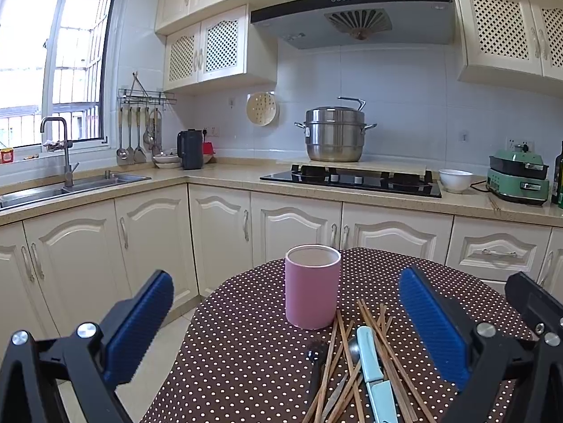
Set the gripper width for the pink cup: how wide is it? 3.1 inches
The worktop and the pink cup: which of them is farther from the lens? the pink cup
